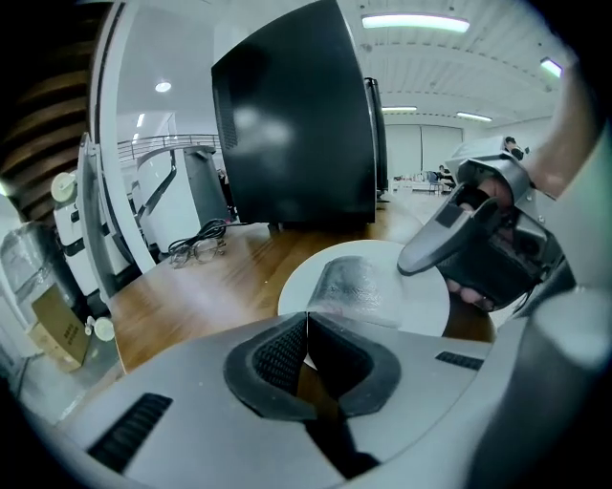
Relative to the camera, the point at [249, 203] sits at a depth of 37.8 cm.
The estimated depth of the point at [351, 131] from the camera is 22.1 cm.
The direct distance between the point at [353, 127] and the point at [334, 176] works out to 10.0 cm.
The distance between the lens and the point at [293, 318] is 8.6 cm.
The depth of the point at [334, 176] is 26.9 cm.
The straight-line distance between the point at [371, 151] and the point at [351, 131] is 5.3 cm.
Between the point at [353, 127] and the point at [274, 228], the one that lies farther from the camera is the point at [274, 228].
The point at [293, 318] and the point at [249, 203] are 36.5 cm apart.
